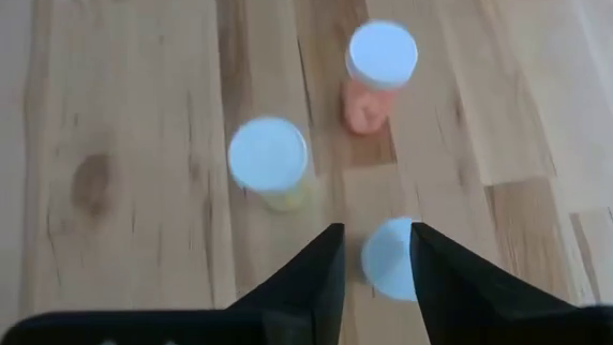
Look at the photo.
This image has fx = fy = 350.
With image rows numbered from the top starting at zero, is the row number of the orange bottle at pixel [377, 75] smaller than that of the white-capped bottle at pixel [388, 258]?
yes
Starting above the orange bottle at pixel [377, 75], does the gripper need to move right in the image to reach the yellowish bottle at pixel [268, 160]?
no
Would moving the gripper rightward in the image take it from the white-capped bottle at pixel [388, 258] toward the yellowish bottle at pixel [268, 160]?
no
